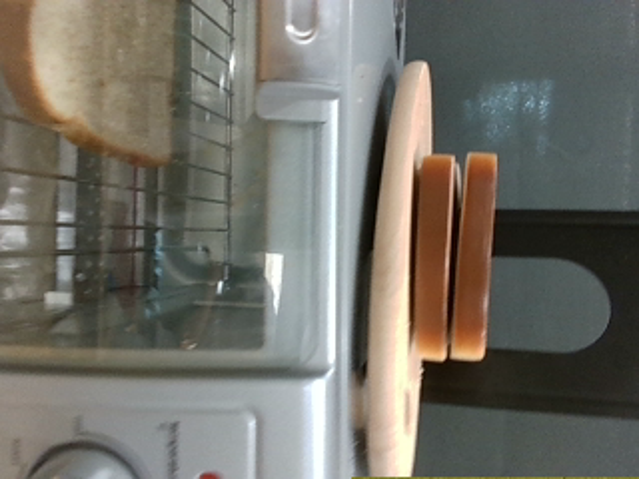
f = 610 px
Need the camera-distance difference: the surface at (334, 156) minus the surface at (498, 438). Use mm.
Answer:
-292 mm
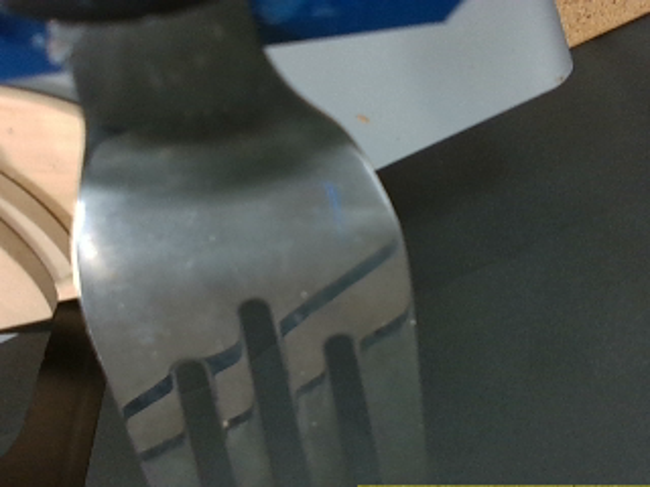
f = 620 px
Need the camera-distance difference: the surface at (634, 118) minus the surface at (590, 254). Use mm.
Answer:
62 mm
